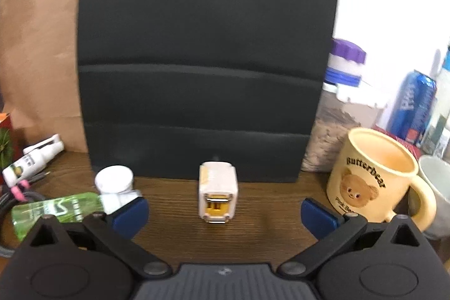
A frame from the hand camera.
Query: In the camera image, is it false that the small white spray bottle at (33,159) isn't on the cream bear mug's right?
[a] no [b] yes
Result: [a] no
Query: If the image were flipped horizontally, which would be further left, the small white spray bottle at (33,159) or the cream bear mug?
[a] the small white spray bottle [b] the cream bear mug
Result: [b] the cream bear mug
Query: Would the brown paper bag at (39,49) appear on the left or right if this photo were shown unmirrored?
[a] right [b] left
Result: [b] left
